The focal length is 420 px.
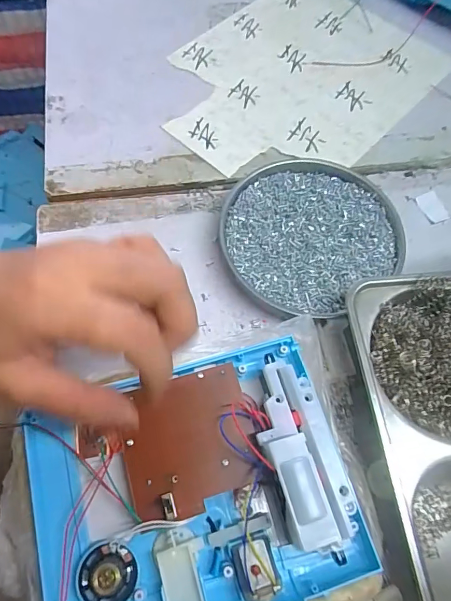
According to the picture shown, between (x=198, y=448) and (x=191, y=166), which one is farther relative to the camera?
(x=191, y=166)

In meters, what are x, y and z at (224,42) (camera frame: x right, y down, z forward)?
(-0.001, -0.262, 0.422)

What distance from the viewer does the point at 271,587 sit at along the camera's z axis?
20.1 centimetres

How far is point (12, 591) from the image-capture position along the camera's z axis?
0.212m

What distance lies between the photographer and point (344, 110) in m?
0.389

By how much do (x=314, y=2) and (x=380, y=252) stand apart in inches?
13.00

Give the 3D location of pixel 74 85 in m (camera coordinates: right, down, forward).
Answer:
(-0.141, -0.200, 0.387)

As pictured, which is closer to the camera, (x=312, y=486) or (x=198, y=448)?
(x=312, y=486)

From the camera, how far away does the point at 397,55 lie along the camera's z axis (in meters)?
0.421

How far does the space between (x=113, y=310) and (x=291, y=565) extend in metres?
0.164

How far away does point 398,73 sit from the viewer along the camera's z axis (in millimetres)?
417

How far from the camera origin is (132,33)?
43.8 cm

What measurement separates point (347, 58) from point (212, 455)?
0.406 metres

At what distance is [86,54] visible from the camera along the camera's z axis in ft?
1.308

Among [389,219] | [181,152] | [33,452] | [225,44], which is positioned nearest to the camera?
[33,452]

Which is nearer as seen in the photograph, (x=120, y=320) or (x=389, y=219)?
(x=120, y=320)

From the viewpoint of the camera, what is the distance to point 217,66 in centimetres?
40.9

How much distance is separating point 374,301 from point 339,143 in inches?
6.68

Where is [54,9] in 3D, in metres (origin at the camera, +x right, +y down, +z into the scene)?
(-0.169, -0.288, 0.410)

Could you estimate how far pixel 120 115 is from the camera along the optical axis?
37.5 centimetres

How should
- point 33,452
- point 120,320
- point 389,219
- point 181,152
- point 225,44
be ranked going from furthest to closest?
point 225,44
point 181,152
point 389,219
point 33,452
point 120,320

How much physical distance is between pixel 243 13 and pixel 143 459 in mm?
452
